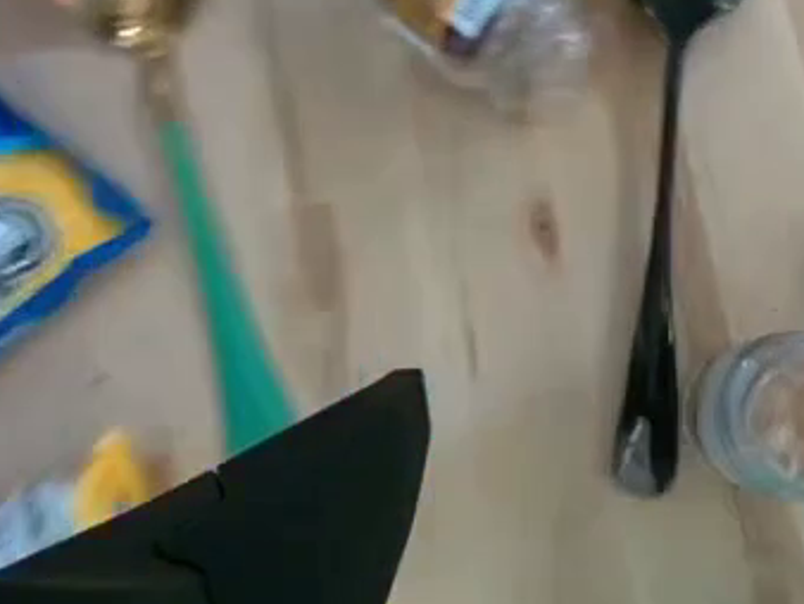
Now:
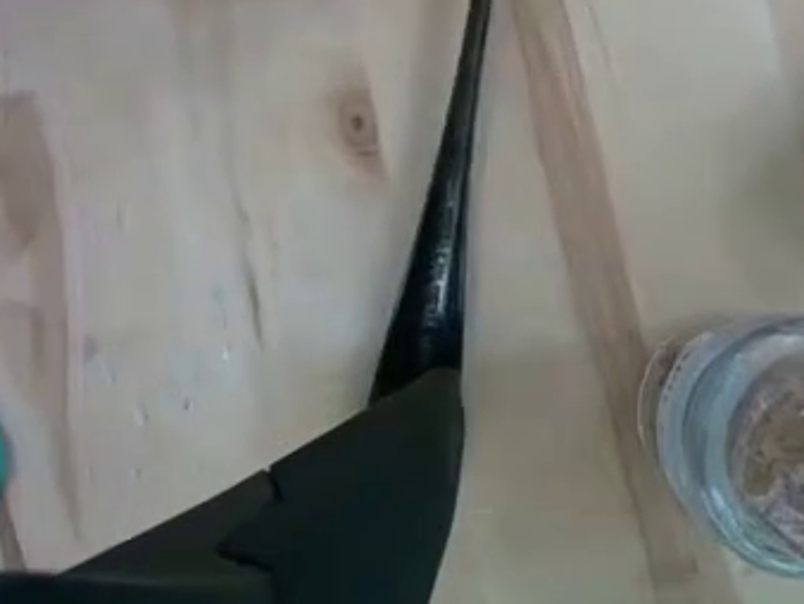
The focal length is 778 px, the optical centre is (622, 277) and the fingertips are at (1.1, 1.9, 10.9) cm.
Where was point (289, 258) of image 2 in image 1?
[495, 317]
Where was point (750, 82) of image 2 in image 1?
out of view
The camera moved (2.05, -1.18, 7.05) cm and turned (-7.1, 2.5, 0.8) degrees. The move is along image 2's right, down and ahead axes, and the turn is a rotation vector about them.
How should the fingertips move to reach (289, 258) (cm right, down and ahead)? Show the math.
Same point in image 1: (495, 317)
Lens distortion: small
With the camera's turn undone = (495, 317) rotated by (7.1, -2.5, -0.8) degrees = (460, 222)
Disparity in x = 460 − 289 = 171 px
Pixels from centre = 460 − 622 = -162 px
Depth = (focal length × move right − pixels from centre × move ahead) / disparity = (778 × 2.05 − (-162) × 7.05) / 171 = (1594.9 − (-1142.1)) / 171 = 2737 / 171 = 16.0 cm
Right of the camera = (x − centre x) × depth / focal length = (289 − 622) × 16.0 / 778 = -6.8 cm
Down from the camera = (y − centre y) × depth / focal length = (258 − 277) × 16.0 / 778 = -0.4 cm
Offset = (right, down, depth) − fingertips = (-6.8, -0.4, 16.0) − (1.1, 1.9, 10.9) = (-7.9, -2.3, 5.1) cm
Between the fingers? no
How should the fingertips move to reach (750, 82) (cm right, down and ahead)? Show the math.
Same point in image 1: out of view, so can't triangulate
Depth ≈ 17.0 cm
Right of the camera = (x − centre x) × depth / focal length = (750 − 622) × 17.0 / 778 = 2.8 cm
Down from the camera = (y − centre y) × depth / focal length = (82 − 277) × 17.0 / 778 = -4.3 cm
Offset = (right, down, depth) − fingertips = (2.8, -4.3, 17.0) − (1.1, 1.9, 10.9) = (1.7, -6.2, 6.1) cm
Between the fingers? no
